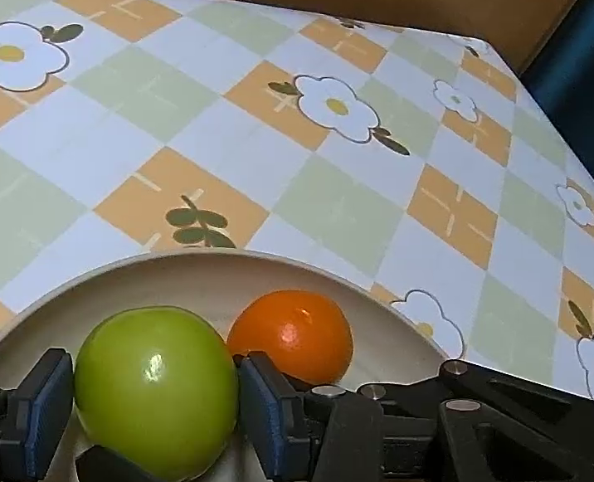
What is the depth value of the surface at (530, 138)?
That's 44.9 cm.

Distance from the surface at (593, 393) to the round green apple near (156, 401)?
About 25.5 cm.

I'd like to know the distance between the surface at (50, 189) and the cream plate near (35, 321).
That's roughly 7.8 cm.

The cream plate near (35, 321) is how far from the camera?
About 15.9 cm.

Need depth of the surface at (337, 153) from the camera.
It's about 31.7 cm away.

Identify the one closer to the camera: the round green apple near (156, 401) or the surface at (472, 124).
The nearer one is the round green apple near (156, 401).

